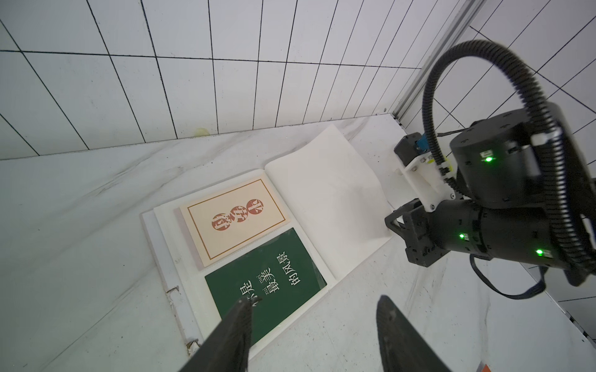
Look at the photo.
<question>Which lies nearer to the arm's fingertips, the open album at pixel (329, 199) or the green card at pixel (268, 283)? Answer in a sentence.</question>
<answer>Of the open album and the green card at pixel (268, 283), the one closer to the gripper's fingertips is the green card.</answer>
<question>Would the hand remain short of the cream card at pixel (232, 219) following a 50 cm forward move along its axis?</question>
<answer>no</answer>
<question>Is the cream card at pixel (232, 219) to your left, gripper-wise?</question>
<answer>yes</answer>
